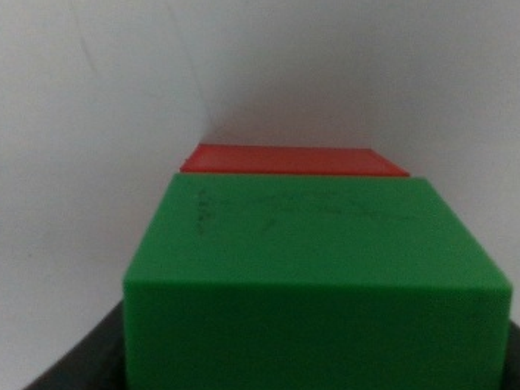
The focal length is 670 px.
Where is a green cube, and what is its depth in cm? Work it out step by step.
Position in the image: (318, 290)
Opposite edges: (124, 309), (508, 309)
Span in pixels = 508 − 124 = 384 px
Real span ≈ 5.2 cm
Depth = focal length × real span ÷ span in pixels = 670 × 5.2 ÷ 384 = 9.1 cm
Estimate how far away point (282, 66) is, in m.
0.184
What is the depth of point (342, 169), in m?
0.169
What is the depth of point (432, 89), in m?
0.186
